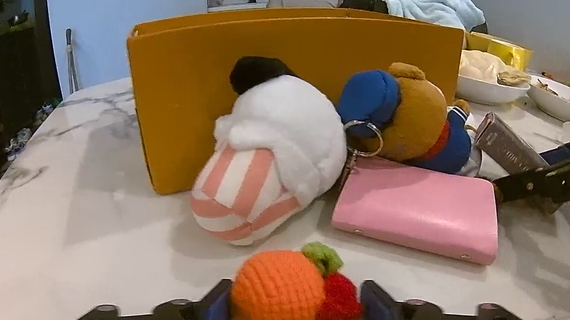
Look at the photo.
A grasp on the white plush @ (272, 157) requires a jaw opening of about 73 mm.
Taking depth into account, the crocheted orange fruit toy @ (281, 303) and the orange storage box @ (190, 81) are 143 mm apart.
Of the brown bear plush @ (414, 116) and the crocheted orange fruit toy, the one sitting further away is the brown bear plush.
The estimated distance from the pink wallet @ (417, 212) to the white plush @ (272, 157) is 85 mm.
